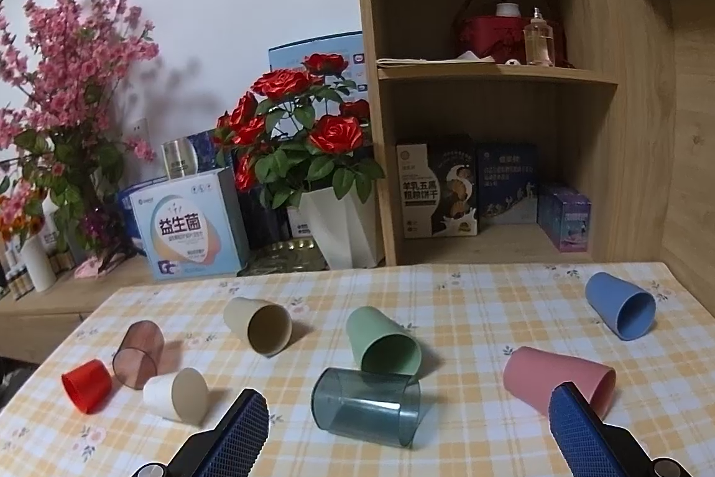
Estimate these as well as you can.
Q1. Cropping steadily from the right border, which object starts losing pixels first: the teal cup at column 378, row 408 or the red cup at column 88, row 383?
A1. the teal cup

Q2. If this photo were flipped top-to-bottom, would the teal cup at column 378, row 408 appear to the left or right of the red cup at column 88, row 383?
A2. right

Q3. On which side should I place a label so it stays clear of the pink cup at column 534, row 374, left or right?
A3. left

Q4. Should a rope on the pink cup at column 534, row 374 be pulled rightwards to centre it in the frame?
A4. no

